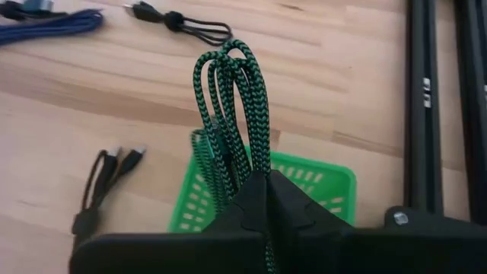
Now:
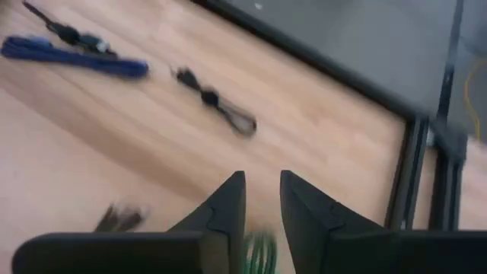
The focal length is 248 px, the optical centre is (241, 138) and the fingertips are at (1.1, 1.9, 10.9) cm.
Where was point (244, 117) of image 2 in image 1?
[217, 31]
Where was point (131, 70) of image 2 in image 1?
[87, 24]
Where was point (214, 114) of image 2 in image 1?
[186, 38]
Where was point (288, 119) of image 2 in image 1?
[264, 17]
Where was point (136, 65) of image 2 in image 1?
[87, 16]
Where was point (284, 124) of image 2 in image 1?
[262, 23]
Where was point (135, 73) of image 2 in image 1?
[92, 26]
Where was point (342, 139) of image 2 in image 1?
[333, 18]
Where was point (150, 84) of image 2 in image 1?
[112, 31]
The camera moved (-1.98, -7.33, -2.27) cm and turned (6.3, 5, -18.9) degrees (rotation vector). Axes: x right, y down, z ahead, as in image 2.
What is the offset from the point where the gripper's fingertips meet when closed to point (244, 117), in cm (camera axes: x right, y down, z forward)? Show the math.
In image 1: (217, 31)
Lens distortion: small
With the camera's turn undone = (217, 31) rotated by (-6.3, -5, 18.9) degrees = (227, 56)
Parallax in y = 56 - 117 = -61 px
Pixels from centre = 56 - 138 = -82 px
Depth = (focal length · move down - pixels from centre · move ahead) / parallax = (248 · (-7.33) - (-82) · (-2.27)) / (-61) = (-1817.84 - 186.14) / (-61) = -2003.98 / (-61) = 32.9 cm
Right of the camera = (x - centre x) · depth / focal length = (244 - 241) · 32.9 / 248 = 0.4 cm
Down from the camera = (y - centre y) · depth / focal length = (117 - 138) · 32.9 / 248 = -2.8 cm
Offset = (right, down, depth) - fingertips = (0.4, -2.8, 32.9) - (1.1, 1.9, 10.9) = (-0.7, -4.7, 22.0) cm
Would closing now pinch that exact spot? no
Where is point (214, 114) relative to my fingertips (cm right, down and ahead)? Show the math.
In image 1: (186, 38)
Lens distortion: small
With the camera's turn undone = (186, 38) rotated by (-6.3, -5, 18.9) degrees = (196, 51)
Parallax in y = 51 - 114 = -63 px
Pixels from centre = 51 - 138 = -87 px
Depth = (focal length · move down - pixels from centre · move ahead) / parallax = (248 · (-7.33) - (-87) · (-2.27)) / (-63) = (-1817.84 - 197.49) / (-63) = -2015.33 / (-63) = 32.0 cm
Right of the camera = (x - centre x) · depth / focal length = (214 - 241) · 32.0 / 248 = -3.5 cm
Down from the camera = (y - centre y) · depth / focal length = (114 - 138) · 32.0 / 248 = -3.1 cm
Offset = (right, down, depth) - fingertips = (-3.5, -3.1, 32.0) - (1.1, 1.9, 10.9) = (-4.6, -5.0, 21.1) cm
Would closing now pinch that exact spot? no
